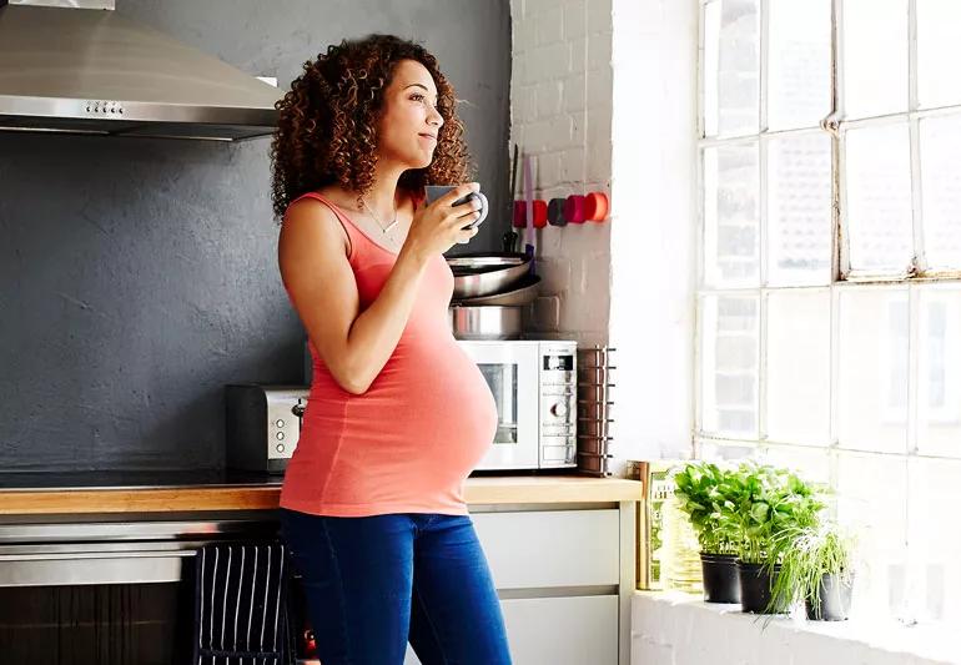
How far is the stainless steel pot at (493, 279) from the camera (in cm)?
350.4
